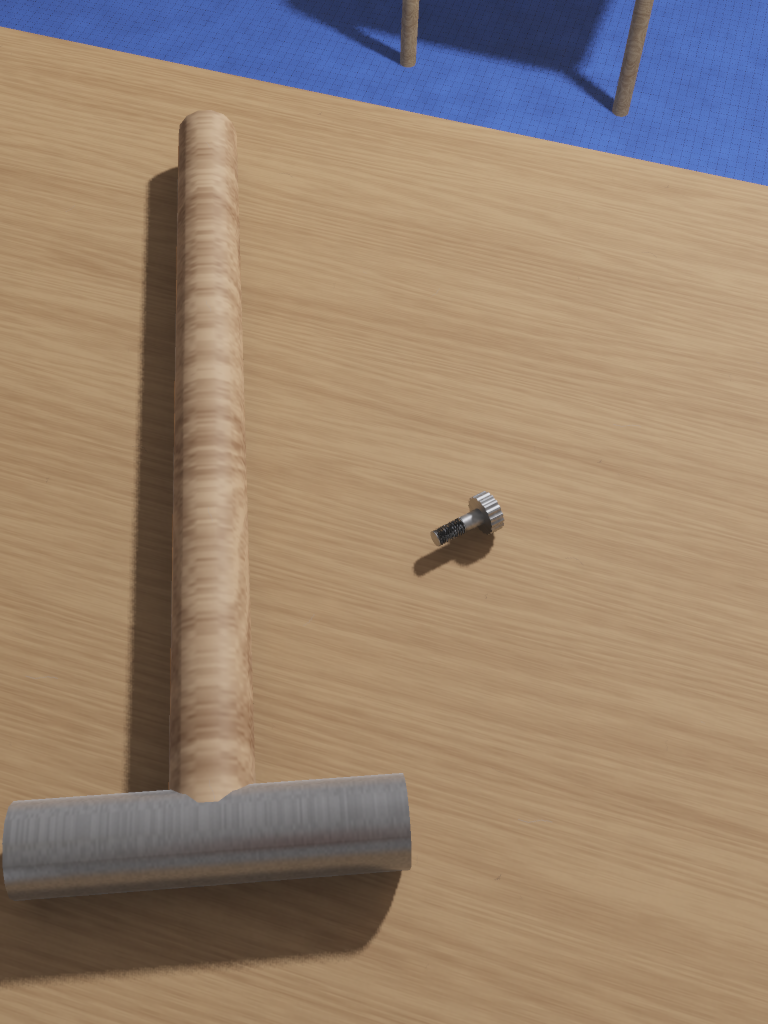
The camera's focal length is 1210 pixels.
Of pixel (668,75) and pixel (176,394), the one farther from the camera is pixel (668,75).
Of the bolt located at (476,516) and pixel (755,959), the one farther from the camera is the bolt located at (476,516).
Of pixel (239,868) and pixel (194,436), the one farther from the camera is pixel (194,436).
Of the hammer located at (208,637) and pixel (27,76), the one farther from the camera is pixel (27,76).
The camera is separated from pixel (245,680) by 363 millimetres.
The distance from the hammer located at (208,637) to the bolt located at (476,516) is 104 millimetres.
